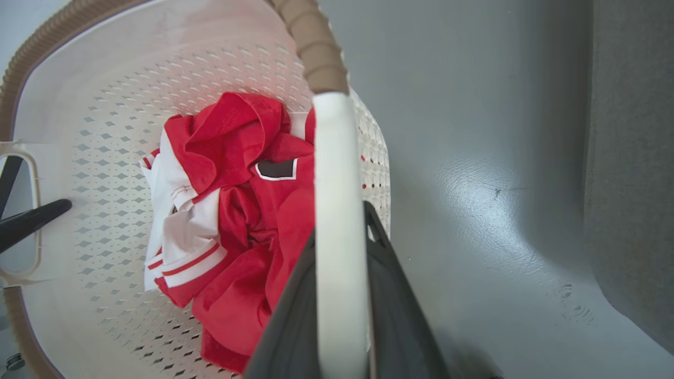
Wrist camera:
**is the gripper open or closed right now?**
I can't tell for sure, since the basket's rim hides the middle of the gripper.

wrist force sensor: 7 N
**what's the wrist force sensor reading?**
The wrist force sensor reads 7 N.

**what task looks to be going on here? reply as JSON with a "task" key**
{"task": "handling laundry in a basket"}

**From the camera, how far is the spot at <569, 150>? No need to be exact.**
0.16 m or so.

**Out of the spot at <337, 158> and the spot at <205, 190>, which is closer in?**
I'd say the spot at <337, 158>.

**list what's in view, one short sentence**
A white perforated basket with a tan rim, red and white clothes inside it, a grey floor, a grey surface at the right, and dark gripper parts.

